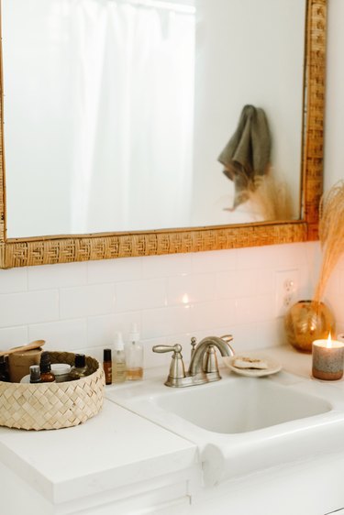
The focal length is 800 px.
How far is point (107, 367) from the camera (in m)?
2.102
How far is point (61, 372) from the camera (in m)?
1.862
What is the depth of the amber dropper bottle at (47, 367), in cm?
180.4
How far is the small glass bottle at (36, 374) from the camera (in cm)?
178.9
